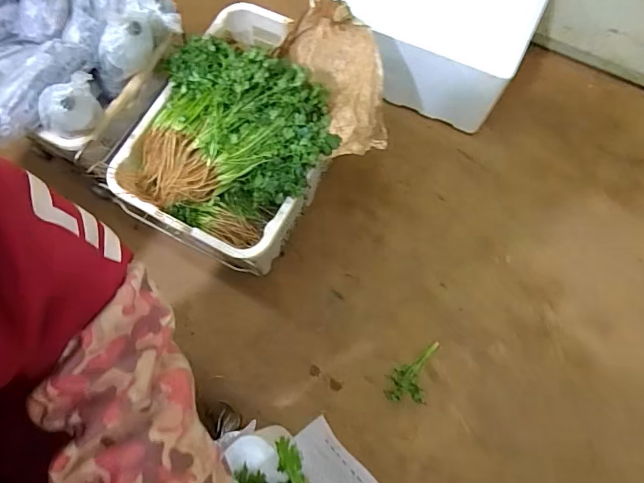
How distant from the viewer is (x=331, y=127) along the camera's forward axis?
1153 mm

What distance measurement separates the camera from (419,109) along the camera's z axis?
158.8 cm

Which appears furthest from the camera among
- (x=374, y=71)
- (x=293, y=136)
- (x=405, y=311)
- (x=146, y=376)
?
(x=405, y=311)

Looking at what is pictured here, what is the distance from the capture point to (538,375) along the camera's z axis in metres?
1.369

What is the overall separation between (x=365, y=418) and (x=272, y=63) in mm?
1015

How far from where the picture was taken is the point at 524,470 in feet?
4.081

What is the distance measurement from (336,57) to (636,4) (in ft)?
3.343

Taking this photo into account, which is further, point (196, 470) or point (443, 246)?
point (443, 246)

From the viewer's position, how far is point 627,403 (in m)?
1.379

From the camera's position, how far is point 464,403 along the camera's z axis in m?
1.310

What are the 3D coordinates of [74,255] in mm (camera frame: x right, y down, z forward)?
(-161, 9, 275)

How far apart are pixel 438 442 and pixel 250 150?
955mm

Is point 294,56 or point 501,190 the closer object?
point 294,56

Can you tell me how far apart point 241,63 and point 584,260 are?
1.226 meters

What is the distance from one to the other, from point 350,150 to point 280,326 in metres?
0.588

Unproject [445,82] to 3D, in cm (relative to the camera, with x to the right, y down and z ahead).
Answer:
(37.7, -49.1, 141.1)

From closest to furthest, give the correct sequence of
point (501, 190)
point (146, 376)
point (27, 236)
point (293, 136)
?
point (27, 236)
point (146, 376)
point (293, 136)
point (501, 190)

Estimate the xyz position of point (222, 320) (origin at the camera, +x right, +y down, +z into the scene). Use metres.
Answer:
(-0.317, 0.250, 1.391)

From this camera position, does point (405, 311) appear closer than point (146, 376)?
No

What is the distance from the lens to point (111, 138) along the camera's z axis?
49.10 inches

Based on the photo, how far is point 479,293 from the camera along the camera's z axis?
1422 mm

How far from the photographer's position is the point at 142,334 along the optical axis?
33.1cm

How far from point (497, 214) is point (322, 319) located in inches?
27.00
